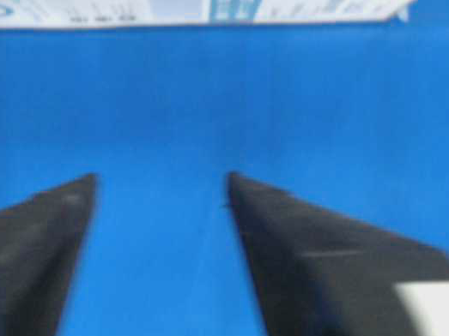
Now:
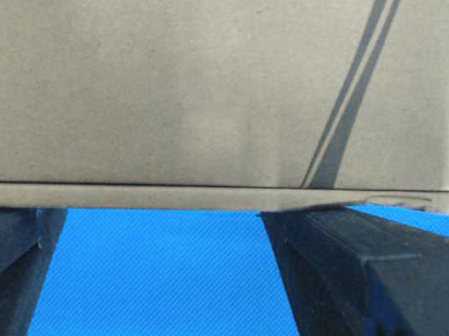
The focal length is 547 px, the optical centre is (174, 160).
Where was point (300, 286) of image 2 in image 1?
on the gripper
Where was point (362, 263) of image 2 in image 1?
on the gripper
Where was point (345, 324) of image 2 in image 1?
on the gripper
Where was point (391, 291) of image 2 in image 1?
on the gripper
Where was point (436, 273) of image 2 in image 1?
on the gripper
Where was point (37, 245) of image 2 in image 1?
on the gripper
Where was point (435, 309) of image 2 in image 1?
on the gripper
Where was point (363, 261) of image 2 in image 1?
on the gripper
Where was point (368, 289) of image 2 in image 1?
on the gripper
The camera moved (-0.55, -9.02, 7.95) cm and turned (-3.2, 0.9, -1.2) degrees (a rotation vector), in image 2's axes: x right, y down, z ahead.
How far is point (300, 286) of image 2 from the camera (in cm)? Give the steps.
Match in image 1: it moves with the camera, so can't triangulate
Depth ≈ 14.0 cm
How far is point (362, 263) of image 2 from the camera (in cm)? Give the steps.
Match in image 1: it moves with the camera, so can't triangulate
Depth ≈ 10.1 cm
